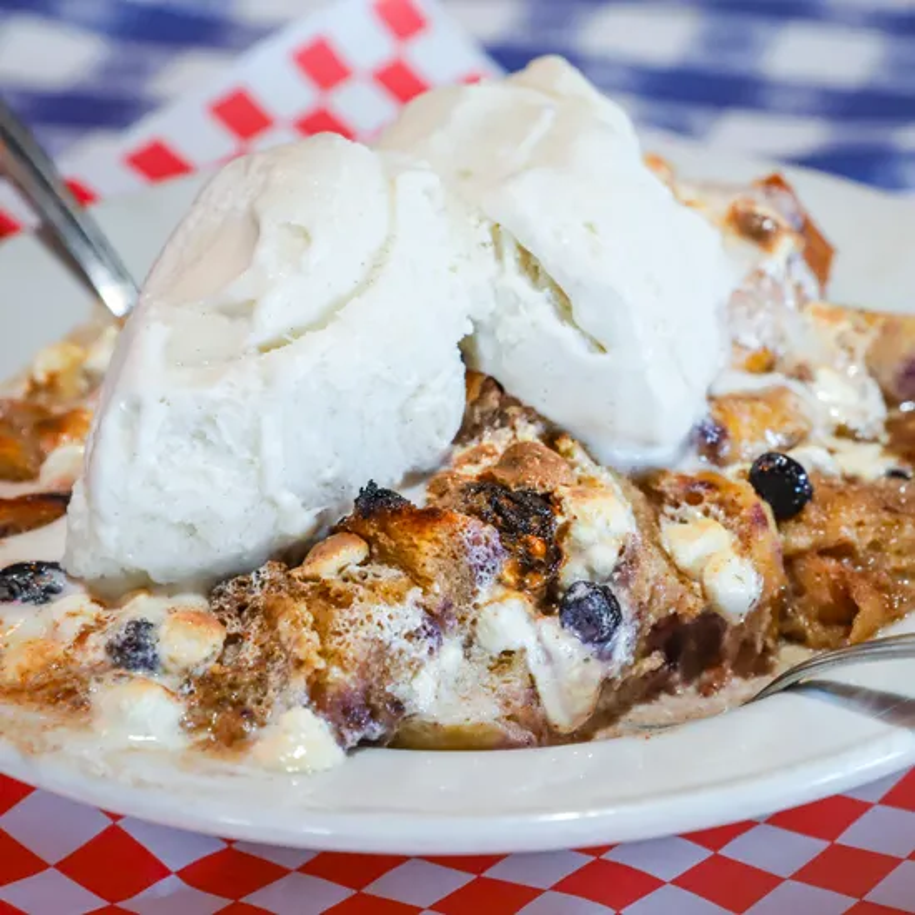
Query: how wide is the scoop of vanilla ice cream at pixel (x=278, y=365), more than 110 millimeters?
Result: no
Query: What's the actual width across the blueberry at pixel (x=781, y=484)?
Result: 10 millimeters
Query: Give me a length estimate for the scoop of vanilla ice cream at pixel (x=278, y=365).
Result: 74 millimeters
